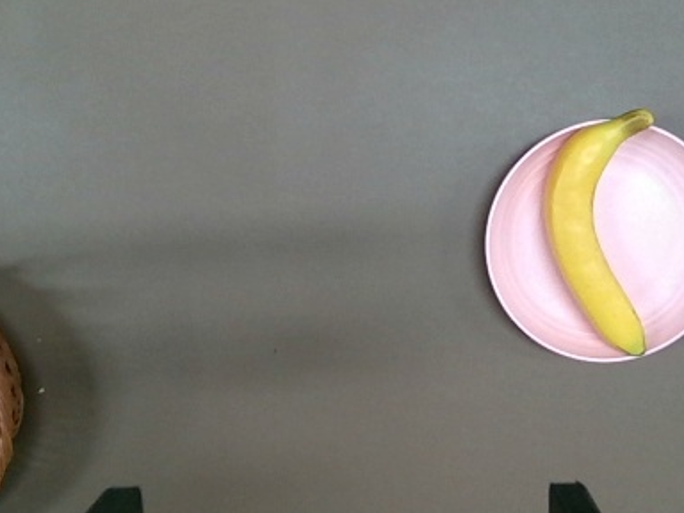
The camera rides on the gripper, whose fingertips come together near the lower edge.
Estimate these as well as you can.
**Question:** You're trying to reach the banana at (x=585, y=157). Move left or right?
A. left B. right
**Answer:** B

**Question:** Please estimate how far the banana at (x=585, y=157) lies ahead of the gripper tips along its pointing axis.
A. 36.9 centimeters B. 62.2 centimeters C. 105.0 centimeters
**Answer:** A

